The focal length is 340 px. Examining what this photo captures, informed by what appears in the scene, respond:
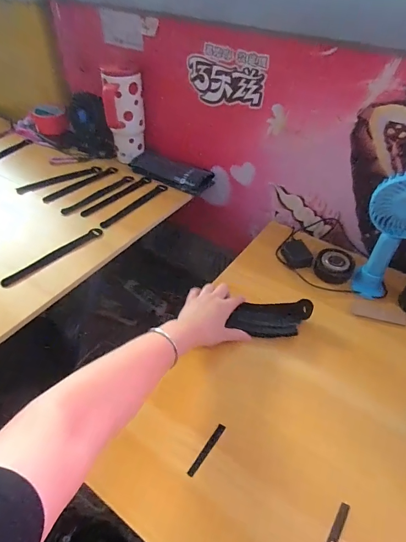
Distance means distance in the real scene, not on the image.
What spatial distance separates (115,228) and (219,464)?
1.526ft

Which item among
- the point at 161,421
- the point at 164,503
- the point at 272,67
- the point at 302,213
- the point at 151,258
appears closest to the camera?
the point at 164,503

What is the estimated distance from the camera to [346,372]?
530 mm

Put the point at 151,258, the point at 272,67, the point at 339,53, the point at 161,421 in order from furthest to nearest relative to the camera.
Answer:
1. the point at 151,258
2. the point at 272,67
3. the point at 339,53
4. the point at 161,421

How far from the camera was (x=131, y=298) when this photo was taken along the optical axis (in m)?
0.872

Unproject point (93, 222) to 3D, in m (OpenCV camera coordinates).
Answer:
(-0.229, -0.102, 0.720)

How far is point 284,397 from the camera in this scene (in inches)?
19.46

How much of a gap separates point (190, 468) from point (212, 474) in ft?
0.095

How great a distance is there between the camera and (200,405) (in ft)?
1.527

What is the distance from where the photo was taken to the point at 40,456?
27.5cm

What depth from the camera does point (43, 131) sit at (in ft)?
3.403

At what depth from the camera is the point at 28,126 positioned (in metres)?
1.061

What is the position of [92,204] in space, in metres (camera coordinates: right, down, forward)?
(-0.245, -0.148, 0.761)

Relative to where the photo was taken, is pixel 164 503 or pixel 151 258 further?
pixel 151 258

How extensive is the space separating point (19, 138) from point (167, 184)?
20.84 inches

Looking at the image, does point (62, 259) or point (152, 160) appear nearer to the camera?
point (62, 259)

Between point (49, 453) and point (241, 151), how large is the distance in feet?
2.218

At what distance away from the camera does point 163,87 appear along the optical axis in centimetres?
82.9

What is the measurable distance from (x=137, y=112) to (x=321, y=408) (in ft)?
2.506

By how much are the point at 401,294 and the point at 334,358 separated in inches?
7.50

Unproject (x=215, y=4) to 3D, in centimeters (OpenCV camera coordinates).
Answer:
(2.8, -57.0, 73.6)

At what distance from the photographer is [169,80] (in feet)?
2.676

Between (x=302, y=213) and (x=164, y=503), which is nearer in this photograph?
(x=164, y=503)
